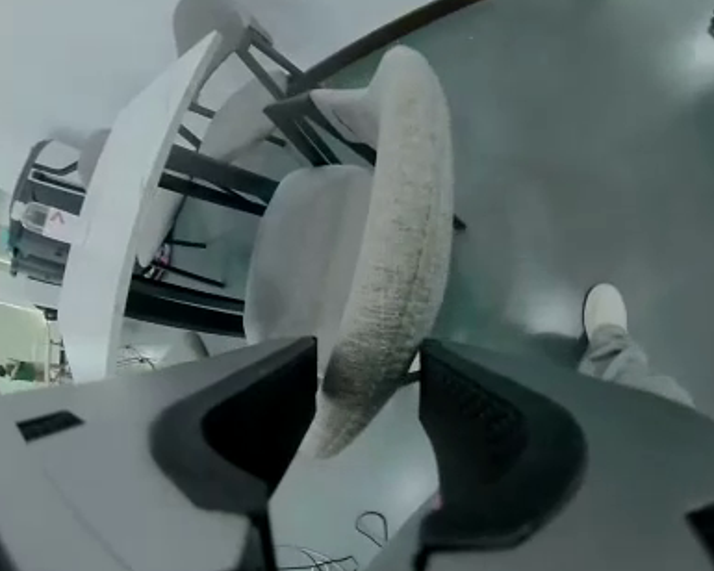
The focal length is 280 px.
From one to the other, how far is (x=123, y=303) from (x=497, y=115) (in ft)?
3.614

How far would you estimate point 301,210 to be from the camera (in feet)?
1.889

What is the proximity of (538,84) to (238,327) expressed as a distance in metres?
1.210

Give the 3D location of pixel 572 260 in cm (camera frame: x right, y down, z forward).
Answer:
(59.4, -3.8, 66.3)

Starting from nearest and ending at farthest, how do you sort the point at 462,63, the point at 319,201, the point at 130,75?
the point at 319,201
the point at 462,63
the point at 130,75

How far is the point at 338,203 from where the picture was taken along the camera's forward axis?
52.9cm

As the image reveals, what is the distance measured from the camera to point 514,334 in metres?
0.739

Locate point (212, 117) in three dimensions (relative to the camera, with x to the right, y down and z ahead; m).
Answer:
(-0.612, -0.652, 0.936)

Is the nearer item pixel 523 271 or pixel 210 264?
pixel 523 271

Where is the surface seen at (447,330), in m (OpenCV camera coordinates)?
(0.270, 0.143, 0.840)

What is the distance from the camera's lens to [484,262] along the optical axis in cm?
79.3

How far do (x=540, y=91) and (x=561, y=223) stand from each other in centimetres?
48.4

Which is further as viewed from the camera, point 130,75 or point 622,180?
point 130,75

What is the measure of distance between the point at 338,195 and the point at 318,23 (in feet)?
3.415

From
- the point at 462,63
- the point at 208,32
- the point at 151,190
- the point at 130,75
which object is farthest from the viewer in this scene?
the point at 130,75

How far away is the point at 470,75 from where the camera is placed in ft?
2.697

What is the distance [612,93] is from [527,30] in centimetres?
44.7

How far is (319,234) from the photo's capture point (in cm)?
54.5

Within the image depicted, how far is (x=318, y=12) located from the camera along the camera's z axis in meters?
0.832

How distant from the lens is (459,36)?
841 millimetres

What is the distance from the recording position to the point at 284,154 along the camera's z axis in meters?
1.272

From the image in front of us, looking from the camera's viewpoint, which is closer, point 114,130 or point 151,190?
point 151,190

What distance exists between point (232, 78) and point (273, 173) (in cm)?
55.4
